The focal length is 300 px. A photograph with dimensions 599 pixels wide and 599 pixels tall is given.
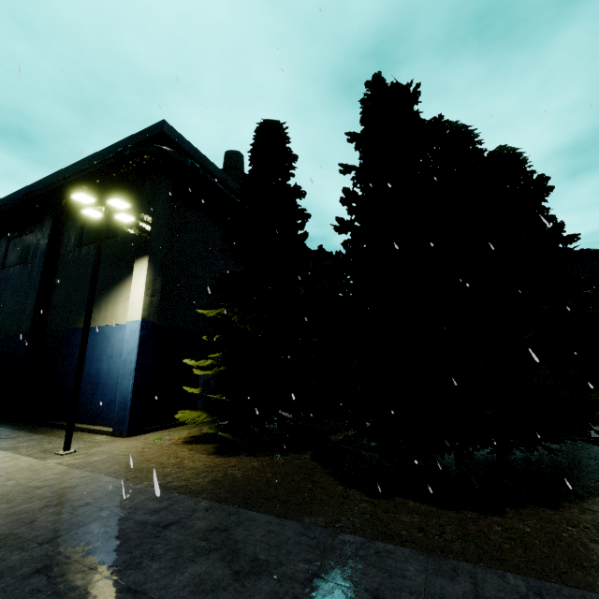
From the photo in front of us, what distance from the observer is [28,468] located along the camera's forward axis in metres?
8.64

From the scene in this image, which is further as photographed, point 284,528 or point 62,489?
point 62,489

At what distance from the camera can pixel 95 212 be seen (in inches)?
530

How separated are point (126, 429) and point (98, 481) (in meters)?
6.23

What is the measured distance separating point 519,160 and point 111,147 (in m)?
22.1

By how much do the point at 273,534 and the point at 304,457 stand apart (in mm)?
5285

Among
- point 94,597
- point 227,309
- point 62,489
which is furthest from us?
point 227,309

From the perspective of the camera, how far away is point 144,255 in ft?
49.7

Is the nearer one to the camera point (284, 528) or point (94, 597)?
point (94, 597)

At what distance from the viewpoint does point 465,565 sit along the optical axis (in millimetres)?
4391

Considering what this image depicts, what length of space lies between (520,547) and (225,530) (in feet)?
16.8

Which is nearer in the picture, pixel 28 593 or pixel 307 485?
pixel 28 593

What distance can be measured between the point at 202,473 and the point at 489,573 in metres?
7.18

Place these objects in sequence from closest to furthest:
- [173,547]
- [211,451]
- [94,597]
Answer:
1. [94,597]
2. [173,547]
3. [211,451]

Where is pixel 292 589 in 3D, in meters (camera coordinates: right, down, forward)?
(-0.09, 3.80, 3.93)

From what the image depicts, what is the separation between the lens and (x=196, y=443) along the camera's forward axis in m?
12.2

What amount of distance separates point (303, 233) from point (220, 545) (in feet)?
41.6

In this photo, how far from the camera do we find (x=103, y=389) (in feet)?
49.8

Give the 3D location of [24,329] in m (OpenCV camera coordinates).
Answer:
(-17.21, 1.91, 18.77)

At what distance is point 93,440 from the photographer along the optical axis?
12.8 m

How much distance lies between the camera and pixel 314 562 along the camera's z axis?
14.6 feet

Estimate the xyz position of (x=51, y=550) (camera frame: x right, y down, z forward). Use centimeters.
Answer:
(-392, 398, 475)

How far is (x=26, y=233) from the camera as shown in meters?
22.7
